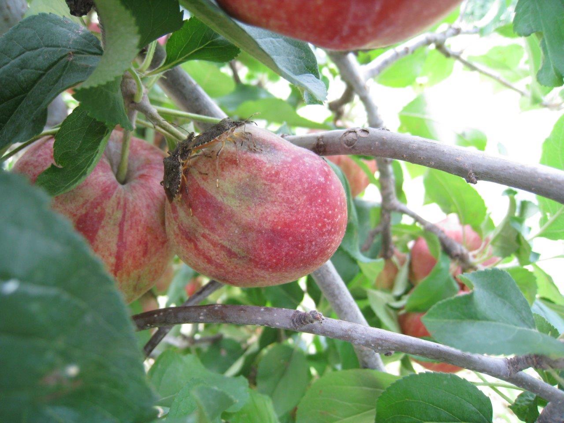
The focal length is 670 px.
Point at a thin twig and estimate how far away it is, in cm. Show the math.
Pixel: (345, 309)
Edge pixels: (322, 265), (381, 370)
Apparent span = √((381 - 322)² + (370 - 265)²) = 120 px
Real span ≈ 5.3 cm
Distance = focal length · real span / apparent span = 670 · 5.3 / 120 = 29.6 cm
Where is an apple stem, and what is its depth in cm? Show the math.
Pixel: (123, 157)
Edge pixels: (120, 183), (127, 131)
Apparent span = √((127 - 120)² + (183 - 131)²) = 52 px
Real span ≈ 2.3 cm
Distance = focal length · real span / apparent span = 670 · 2.3 / 52 = 29.6 cm
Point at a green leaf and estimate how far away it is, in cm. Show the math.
Pixel: (350, 230)
Edge pixels: (339, 167), (354, 276)
Apparent span = √((354 - 339)² + (276 - 167)²) = 110 px
Real span ≈ 5.6 cm
Distance = focal length · real span / apparent span = 670 · 5.6 / 110 = 34.1 cm
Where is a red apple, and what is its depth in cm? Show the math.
Pixel: (257, 213)
Edge pixels: (167, 226), (345, 199)
Apparent span = √((345 - 167)² + (226 - 199)²) = 180 px
Real span ≈ 6.7 cm
Distance = focal length · real span / apparent span = 670 · 6.7 / 180 = 24.9 cm
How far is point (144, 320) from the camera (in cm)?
27.2
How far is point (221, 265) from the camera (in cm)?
25.1
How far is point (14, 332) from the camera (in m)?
0.164
